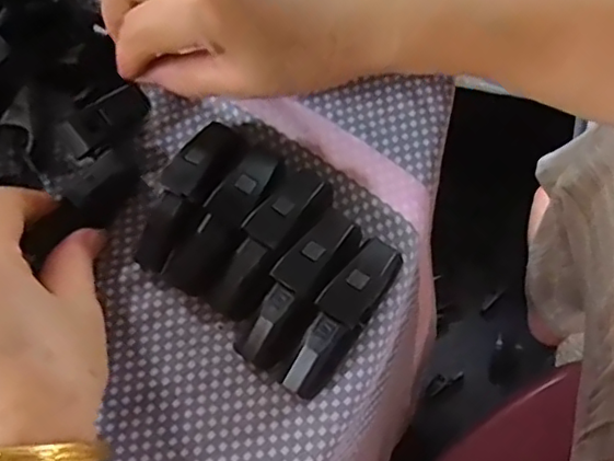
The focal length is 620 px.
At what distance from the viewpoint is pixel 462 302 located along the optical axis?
102.7 centimetres

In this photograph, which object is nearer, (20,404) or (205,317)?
(20,404)

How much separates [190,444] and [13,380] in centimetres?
7.8

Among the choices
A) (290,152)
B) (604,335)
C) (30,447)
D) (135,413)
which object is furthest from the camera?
(604,335)

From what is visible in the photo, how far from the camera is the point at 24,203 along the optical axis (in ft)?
0.856

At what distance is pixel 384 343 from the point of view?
0.267 meters

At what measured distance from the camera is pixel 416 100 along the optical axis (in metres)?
0.299

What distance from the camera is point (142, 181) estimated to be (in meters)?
0.302

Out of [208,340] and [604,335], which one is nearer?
[208,340]

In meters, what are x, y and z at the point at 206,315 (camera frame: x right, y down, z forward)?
(-0.043, 0.037, 0.278)

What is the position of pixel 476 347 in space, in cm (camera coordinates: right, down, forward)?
(28.4, 19.6, 101.1)

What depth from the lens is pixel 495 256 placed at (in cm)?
103.6

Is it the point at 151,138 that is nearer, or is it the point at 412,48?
the point at 412,48

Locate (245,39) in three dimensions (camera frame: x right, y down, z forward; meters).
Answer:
(-0.023, -0.074, 0.250)

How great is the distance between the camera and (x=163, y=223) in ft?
0.913

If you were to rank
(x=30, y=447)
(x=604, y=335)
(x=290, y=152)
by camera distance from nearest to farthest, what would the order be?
(x=30, y=447)
(x=290, y=152)
(x=604, y=335)

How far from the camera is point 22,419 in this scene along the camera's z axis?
0.210m

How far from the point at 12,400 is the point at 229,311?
0.089m

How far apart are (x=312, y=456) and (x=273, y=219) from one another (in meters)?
0.099

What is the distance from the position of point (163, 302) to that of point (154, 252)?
0.023 metres

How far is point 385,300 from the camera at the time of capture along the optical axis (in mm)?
270

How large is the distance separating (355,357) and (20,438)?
124mm

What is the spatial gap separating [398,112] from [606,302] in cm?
22.5
